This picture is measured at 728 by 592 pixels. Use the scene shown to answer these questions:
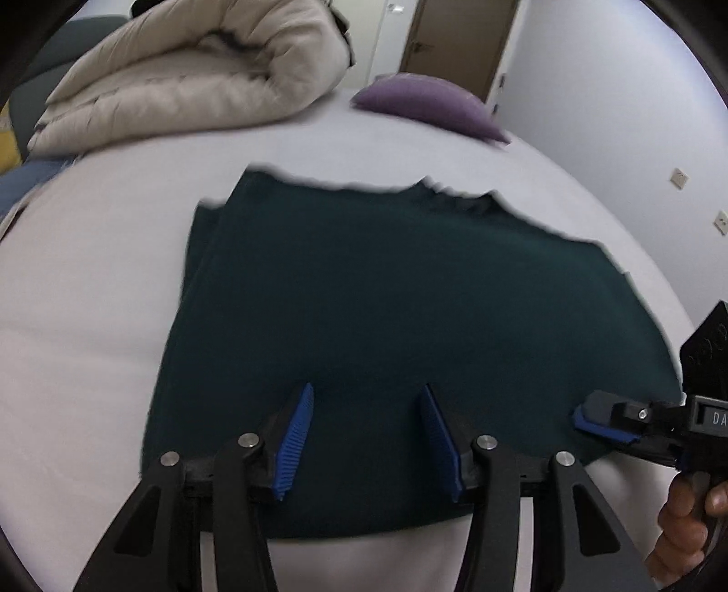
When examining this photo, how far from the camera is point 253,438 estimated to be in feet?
0.269

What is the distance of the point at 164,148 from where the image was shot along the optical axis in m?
0.295

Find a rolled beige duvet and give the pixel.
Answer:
[191,86]

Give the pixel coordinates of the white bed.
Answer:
(91,282)

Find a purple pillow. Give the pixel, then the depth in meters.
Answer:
(428, 104), 0.510 meters

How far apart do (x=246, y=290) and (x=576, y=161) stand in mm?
1988

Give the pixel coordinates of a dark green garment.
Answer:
[399, 310]

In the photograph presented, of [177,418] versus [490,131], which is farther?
[490,131]

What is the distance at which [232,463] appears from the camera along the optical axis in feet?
0.230

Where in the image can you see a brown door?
(460, 46)

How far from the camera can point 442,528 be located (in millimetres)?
92

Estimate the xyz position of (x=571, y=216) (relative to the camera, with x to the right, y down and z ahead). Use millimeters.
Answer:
(380, -179, 387)

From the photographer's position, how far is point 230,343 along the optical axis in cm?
14.6

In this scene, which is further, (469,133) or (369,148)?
(469,133)

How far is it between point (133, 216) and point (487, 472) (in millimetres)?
318

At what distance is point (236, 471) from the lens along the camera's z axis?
67 mm

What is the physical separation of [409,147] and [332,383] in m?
0.404

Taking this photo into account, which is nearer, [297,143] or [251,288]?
[251,288]

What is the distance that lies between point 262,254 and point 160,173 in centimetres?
22.2

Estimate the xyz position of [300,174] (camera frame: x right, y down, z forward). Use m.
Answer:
(-0.068, -0.149, 0.267)

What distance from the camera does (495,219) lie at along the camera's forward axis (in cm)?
25.5

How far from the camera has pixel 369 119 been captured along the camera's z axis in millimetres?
482
